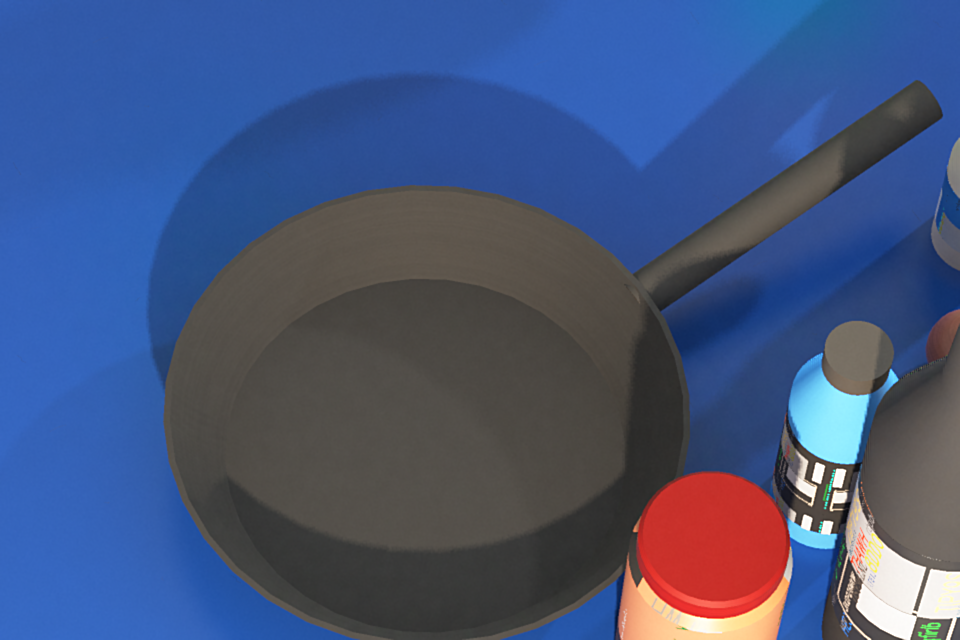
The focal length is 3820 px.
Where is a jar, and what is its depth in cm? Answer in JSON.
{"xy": [707, 563], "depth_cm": 161.4}
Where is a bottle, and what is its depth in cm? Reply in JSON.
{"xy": [830, 431], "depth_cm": 167.3}
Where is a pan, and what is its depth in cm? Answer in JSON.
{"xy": [453, 397], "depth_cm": 179.0}
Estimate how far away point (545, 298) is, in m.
1.81
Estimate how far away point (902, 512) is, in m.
1.57
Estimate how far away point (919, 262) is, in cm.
184.0
